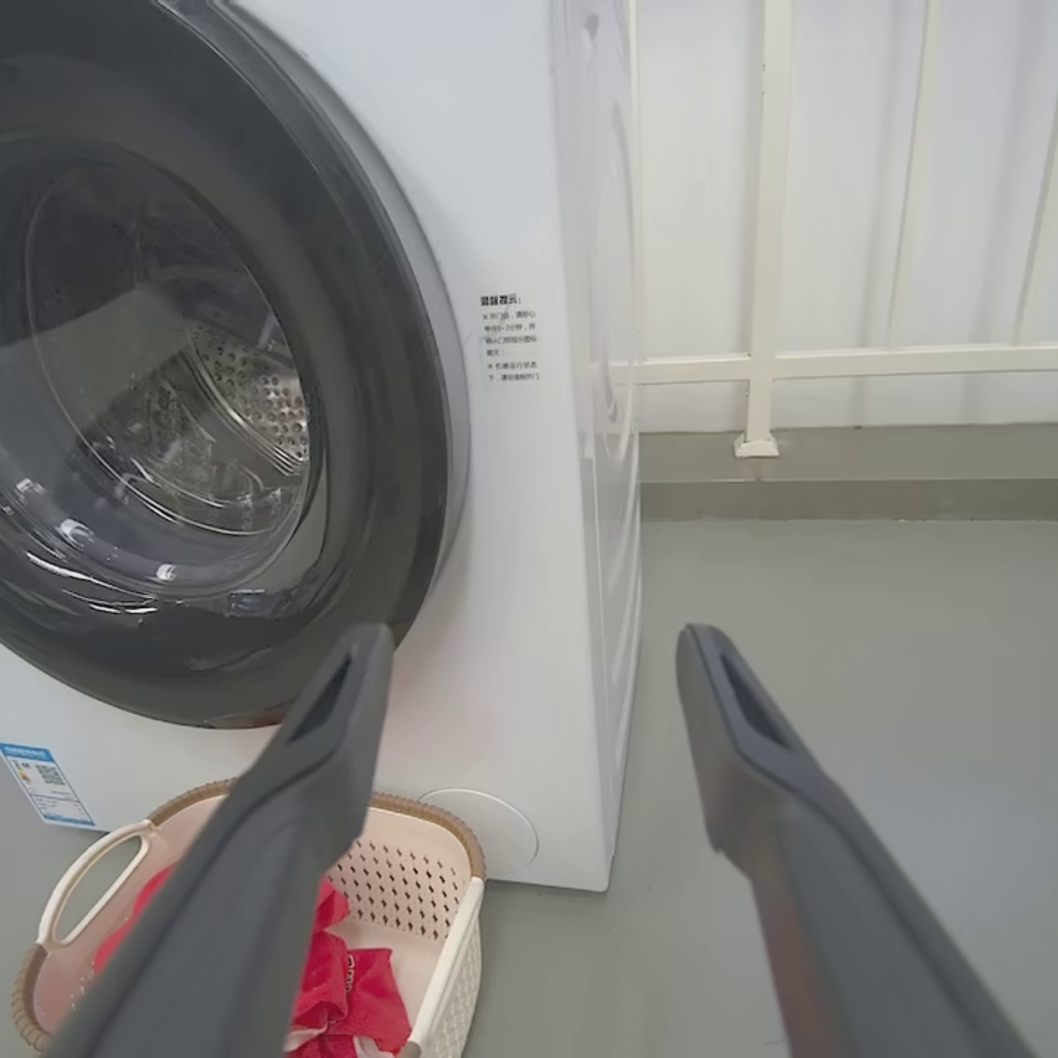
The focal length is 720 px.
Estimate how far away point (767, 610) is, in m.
0.949
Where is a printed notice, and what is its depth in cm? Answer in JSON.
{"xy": [507, 321], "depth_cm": 37.3}
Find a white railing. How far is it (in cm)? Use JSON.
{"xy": [763, 365], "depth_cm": 109.4}
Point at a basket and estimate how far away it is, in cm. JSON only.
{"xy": [410, 872], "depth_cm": 52.8}
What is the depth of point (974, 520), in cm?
111.1
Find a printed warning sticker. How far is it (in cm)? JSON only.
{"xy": [31, 761], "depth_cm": 65.1}
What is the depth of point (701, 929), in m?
0.555
